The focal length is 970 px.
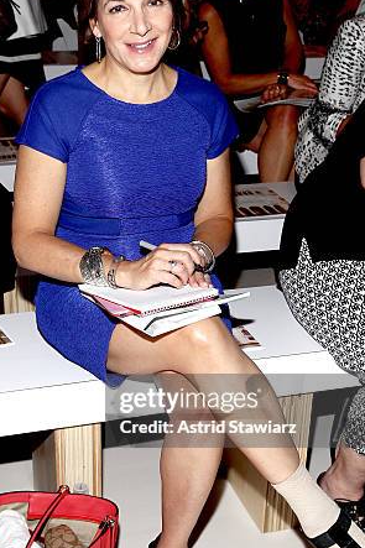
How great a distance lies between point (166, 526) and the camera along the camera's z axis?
211cm

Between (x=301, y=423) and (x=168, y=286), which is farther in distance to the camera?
(x=301, y=423)

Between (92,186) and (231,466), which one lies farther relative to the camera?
(231,466)

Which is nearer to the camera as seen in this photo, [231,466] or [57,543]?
[57,543]

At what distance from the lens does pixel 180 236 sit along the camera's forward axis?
2.26m

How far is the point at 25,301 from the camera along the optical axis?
3.08 meters

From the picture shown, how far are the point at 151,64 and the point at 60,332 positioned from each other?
61 cm

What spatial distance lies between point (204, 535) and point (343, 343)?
0.61 metres

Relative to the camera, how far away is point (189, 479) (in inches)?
80.1

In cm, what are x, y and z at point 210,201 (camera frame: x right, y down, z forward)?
(7, -17, 230)

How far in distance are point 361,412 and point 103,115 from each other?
904mm

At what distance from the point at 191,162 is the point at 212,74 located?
1.73 meters

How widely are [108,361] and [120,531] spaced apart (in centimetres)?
59

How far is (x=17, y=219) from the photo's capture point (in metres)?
2.09

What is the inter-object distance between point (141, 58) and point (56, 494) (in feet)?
3.08

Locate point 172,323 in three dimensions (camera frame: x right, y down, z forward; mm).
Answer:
(-19, 93, 1839)

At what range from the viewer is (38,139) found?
2.05 m

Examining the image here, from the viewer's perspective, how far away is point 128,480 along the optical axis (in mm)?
2632

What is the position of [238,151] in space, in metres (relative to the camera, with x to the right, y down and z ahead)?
(0.23, -0.50, 3.96)

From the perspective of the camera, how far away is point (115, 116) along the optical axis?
2.12 meters

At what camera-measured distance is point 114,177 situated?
2.12 metres
